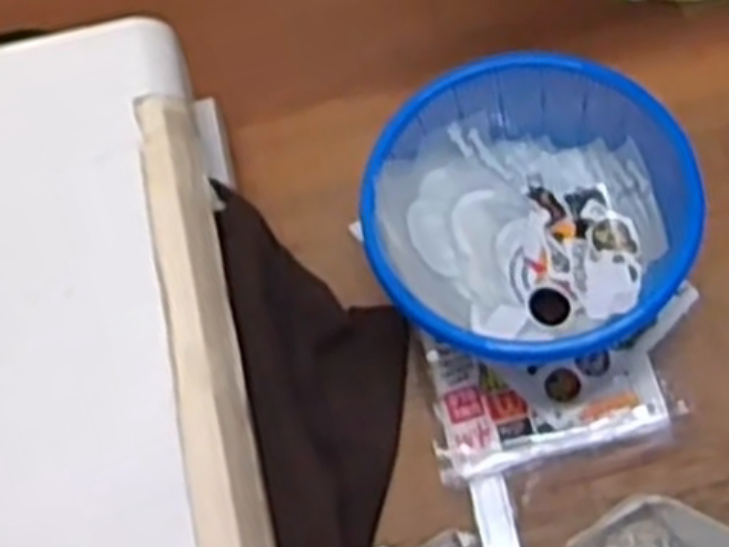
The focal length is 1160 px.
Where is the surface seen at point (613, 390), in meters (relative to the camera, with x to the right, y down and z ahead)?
(0.189, 0.089, 0.868)

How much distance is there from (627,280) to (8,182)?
1.444 ft

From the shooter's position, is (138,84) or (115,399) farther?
(138,84)

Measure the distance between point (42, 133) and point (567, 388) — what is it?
41.1 cm

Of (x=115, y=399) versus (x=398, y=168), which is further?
(x=398, y=168)

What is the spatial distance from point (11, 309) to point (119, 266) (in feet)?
0.229

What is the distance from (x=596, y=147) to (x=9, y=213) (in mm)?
422

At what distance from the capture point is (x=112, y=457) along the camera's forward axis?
0.722 m

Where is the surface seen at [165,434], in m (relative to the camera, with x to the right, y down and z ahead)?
(-0.115, 0.096, 0.726)

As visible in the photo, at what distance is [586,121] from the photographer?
0.897 meters

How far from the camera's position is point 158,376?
0.742 metres

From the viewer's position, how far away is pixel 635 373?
34.25 inches

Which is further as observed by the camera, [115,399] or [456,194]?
[456,194]

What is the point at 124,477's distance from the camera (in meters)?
0.717

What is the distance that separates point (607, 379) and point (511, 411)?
0.078m

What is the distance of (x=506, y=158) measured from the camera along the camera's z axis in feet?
2.965

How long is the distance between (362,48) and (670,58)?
0.271 metres

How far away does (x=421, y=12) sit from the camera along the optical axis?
1.043 meters

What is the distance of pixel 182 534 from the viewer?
0.703 metres

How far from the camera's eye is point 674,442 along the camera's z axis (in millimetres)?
828

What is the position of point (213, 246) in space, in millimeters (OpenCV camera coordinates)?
(-96, -18, 795)
